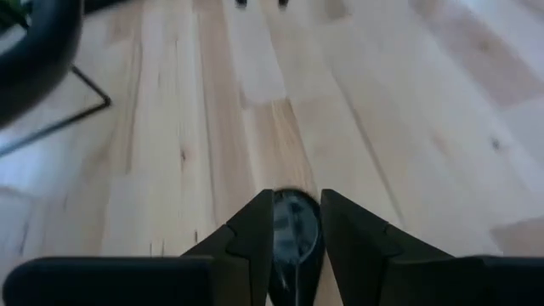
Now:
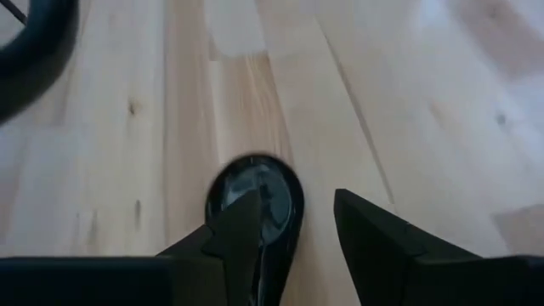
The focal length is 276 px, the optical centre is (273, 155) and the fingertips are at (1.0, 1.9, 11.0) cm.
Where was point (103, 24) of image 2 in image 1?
[153, 84]
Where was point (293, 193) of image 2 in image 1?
[319, 221]
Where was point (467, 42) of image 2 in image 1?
[462, 77]
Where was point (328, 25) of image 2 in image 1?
[339, 70]
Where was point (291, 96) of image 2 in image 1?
[313, 136]
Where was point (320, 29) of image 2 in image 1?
[333, 74]
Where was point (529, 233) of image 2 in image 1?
[525, 244]
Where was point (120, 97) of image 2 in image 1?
[173, 146]
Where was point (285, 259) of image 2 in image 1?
[316, 276]
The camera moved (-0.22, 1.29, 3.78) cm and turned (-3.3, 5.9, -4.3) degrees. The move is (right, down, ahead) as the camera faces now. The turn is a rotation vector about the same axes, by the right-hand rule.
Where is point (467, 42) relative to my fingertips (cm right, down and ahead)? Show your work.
Same point in image 1: (462, 77)
Lens distortion: small
Without the rotation = (462, 77) rotated by (3.3, -5.9, 4.3) degrees = (431, 78)
Shift in x = 431 - 467 = -36 px
Pixels from centre = 431 - 273 = 158 px
Depth = (focal length × move right - pixels from centre × move ahead) / shift = (276 × (-0.22) - 158 × 3.78) / (-36) = (-60.72 - 597.24) / (-36) = -657.96 / (-36) = 18.3 cm
Right of the camera ≈ 13.0 cm
Down from the camera ≈ -7.6 cm
Offset = (right, down, depth) - fingertips = (13.0, -7.6, 18.3) - (1.0, 1.9, 11.0) = (12.0, -9.5, 7.3) cm
Between the fingers? no
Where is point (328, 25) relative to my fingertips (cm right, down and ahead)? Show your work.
Same point in image 1: (339, 70)
Lens distortion: small
Without the rotation = (339, 70) rotated by (3.3, -5.9, 4.3) degrees = (317, 58)
Shift in y = 58 - 25 = 33 px
Pixels from centre = 58 - 155 = -97 px
Depth = (focal length × move down - pixels from centre × move ahead) / shift = (276 × 1.29 - (-97) × 3.78) / 33 = (356.04 - (-366.66)) / 33 = 722.7 / 33 = 21.9 cm
Right of the camera = (x - centre x) × depth / focal length = (328 - 273) × 21.9 / 276 = 4.4 cm
Down from the camera = (y - centre y) × depth / focal length = (25 - 155) × 21.9 / 276 = -10.3 cm
Offset = (right, down, depth) - fingertips = (4.4, -10.3, 21.9) - (1.0, 1.9, 11.0) = (3.4, -12.2, 10.9) cm
Between the fingers? no
